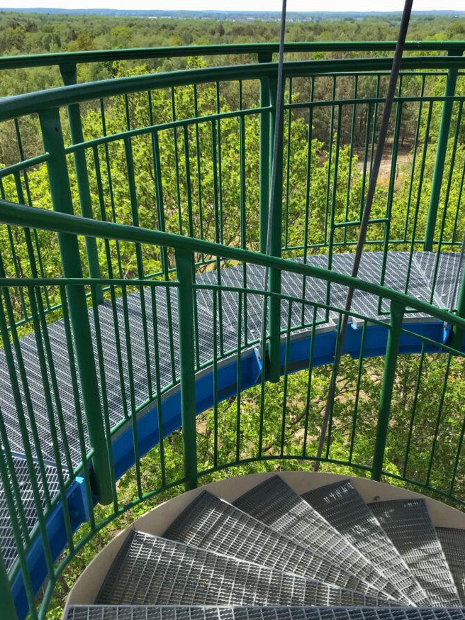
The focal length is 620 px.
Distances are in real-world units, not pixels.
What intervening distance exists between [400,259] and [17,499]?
179 inches

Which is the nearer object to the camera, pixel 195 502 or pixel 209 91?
pixel 195 502

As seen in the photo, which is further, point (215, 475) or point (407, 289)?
point (215, 475)

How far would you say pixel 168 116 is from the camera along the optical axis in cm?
1747

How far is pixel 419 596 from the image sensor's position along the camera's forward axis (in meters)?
2.96

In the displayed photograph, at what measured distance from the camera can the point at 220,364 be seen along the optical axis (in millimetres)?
4334

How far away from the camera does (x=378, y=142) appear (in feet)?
9.19

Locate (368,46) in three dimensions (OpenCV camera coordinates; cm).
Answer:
(115, -223, 514)

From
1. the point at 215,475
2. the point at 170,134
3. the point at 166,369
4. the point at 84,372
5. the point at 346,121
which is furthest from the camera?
the point at 346,121

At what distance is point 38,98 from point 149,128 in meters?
1.10

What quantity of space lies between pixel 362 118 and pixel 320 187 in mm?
10547

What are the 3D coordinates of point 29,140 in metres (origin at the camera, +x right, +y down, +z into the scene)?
(-9.90, -8.28, 30.14)

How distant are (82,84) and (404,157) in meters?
45.0

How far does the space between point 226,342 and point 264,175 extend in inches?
51.1

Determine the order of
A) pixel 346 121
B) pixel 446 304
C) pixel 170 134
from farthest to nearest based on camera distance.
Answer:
1. pixel 346 121
2. pixel 170 134
3. pixel 446 304

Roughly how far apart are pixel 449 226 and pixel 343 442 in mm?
6630

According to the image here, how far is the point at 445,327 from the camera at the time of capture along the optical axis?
497 cm

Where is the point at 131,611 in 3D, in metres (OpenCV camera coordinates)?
(-0.39, 1.17, 2.44)

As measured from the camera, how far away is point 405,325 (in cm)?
508

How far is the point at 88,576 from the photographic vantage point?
2691 millimetres

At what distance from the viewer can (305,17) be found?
649cm

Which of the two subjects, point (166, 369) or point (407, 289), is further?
point (407, 289)

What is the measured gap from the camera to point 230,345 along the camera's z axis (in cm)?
450
